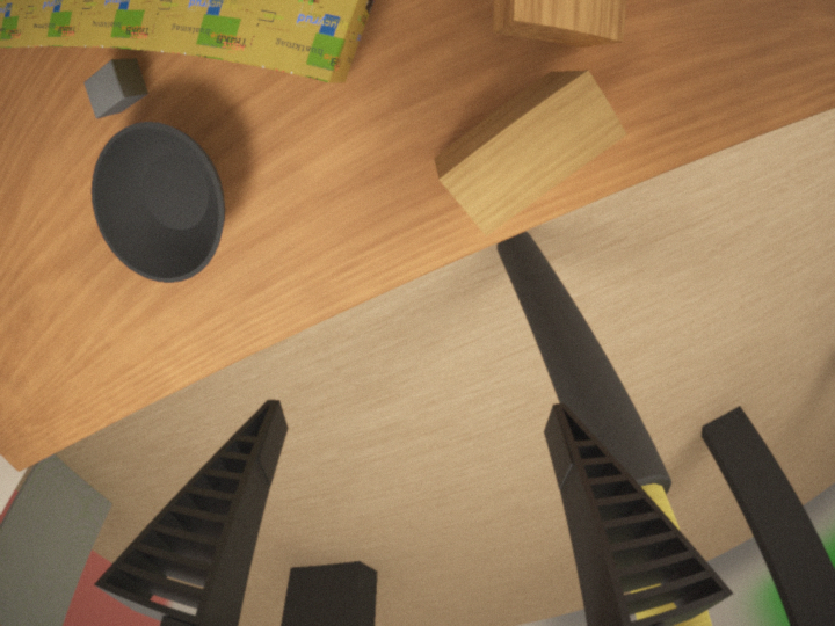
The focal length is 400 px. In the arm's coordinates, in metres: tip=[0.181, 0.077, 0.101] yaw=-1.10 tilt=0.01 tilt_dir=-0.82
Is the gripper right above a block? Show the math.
Block: pixel (528, 146)
Where the gripper would land: (415, 276)
Error right in the picture ≈ 0.043 m
Error up in the picture ≈ 0.084 m
Picture right, in the arm's axes = (cos(yaw), sin(yaw)) = (cos(-1.10), sin(-1.10)) = (0.454, -0.891)
Picture up, in the arm's axes = (-sin(yaw), cos(yaw)) = (0.891, 0.454)
Move = error right * picture right + error up * picture up = 0.043 * (0.454, -0.891) + 0.084 * (0.891, 0.454) = (0.094, 0.000) m
Goal = tip + move = (0.181, 0.077) + (0.094, 0.000) = (0.275, 0.077) m
Distance to move = sqrt(0.094^2 + 0.000^2) = 0.094 m
Lined up (within 0.02 m)? 0.094 >= 0.02, so no
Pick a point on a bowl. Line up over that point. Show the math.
Bowl: pixel (158, 202)
Where the gripper would land: (415, 276)
Error right in the picture ≈ -0.153 m
Error up in the picture ≈ 0.054 m
Picture right, in the arm's axes = (cos(yaw), sin(yaw)) = (cos(-1.10), sin(-1.10)) = (0.454, -0.891)
Picture up, in the arm's axes = (-sin(yaw), cos(yaw)) = (0.891, 0.454)
Move = error right * picture right + error up * picture up = -0.153 * (0.454, -0.891) + 0.054 * (0.891, 0.454) = (-0.021, 0.161) m
Goal = tip + move = (0.181, 0.077) + (-0.021, 0.161) = (0.160, 0.238) m
Distance to move = sqrt((-0.021)^2 + 0.161^2) = 0.162 m
Lined up before the move (within 0.02 m)? 0.162 >= 0.02, so no
